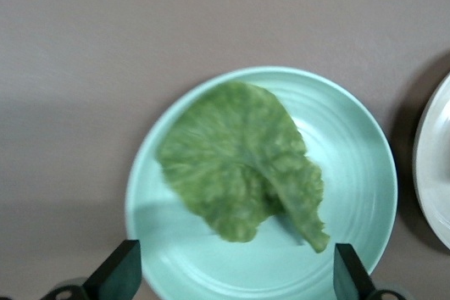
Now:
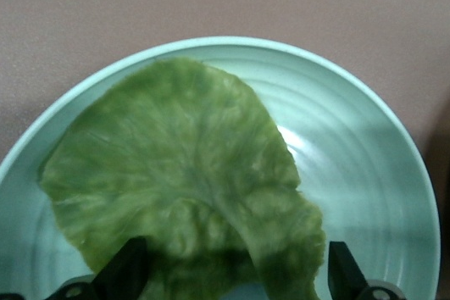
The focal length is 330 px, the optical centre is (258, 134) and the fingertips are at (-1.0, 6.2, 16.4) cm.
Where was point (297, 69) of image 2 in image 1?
[302, 81]
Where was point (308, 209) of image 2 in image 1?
[312, 167]
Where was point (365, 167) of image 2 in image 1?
[349, 139]
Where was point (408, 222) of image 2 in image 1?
[377, 173]
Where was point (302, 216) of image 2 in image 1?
[308, 172]
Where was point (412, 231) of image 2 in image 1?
[379, 178]
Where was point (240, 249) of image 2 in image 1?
[271, 193]
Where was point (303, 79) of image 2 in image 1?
[306, 87]
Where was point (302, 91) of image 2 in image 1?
[306, 93]
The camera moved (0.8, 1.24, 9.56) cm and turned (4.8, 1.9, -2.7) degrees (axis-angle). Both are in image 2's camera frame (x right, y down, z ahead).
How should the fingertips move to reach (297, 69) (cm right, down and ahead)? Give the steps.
Same point in image 1: (302, 81)
Lens distortion: small
Without the rotation = (302, 81) rotated by (-4.8, -1.9, 2.7) degrees = (292, 111)
Parallax in y = 111 - 69 = 42 px
Pixels from centre = 111 - 134 = -23 px
Depth = (focal length * move down - pixels from centre * move ahead) / parallax = (330 * 1.24 - (-23) * 9.56) / 42 = (409.2 - (-219.88)) / 42 = 629.08 / 42 = 15.0 cm
Right of the camera = (x - centre x) * depth / focal length = (297 - 258) * 15.0 / 330 = 1.8 cm
Down from the camera = (y - centre y) * depth / focal length = (69 - 134) * 15.0 / 330 = -3.0 cm
From the fingertips = (right, down, depth) - fingertips = (1.8, -3.0, 15.0) - (-1.0, 6.2, 16.4) = (2.8, -9.2, -1.4) cm
Between the fingers? no
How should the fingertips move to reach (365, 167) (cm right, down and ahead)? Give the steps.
Same point in image 1: (349, 139)
Lens distortion: small
Without the rotation = (349, 139) rotated by (-4.8, -1.9, 2.7) degrees = (337, 171)
Parallax in x = 337 - 365 = -28 px
Pixels from centre = 337 - 258 = 79 px
Depth = (focal length * move right - pixels from centre * move ahead) / parallax = (330 * 0.8 - 79 * 9.56) / (-28) = (264 - 755.24) / (-28) = -491.24 / (-28) = 17.5 cm
Right of the camera = (x - centre x) * depth / focal length = (365 - 258) * 17.5 / 330 = 5.7 cm
Down from the camera = (y - centre y) * depth / focal length = (167 - 134) * 17.5 / 330 = 1.8 cm
From the fingertips = (right, down, depth) - fingertips = (5.7, 1.8, 17.5) - (-1.0, 6.2, 16.4) = (6.7, -4.4, 1.1) cm
Between the fingers? no
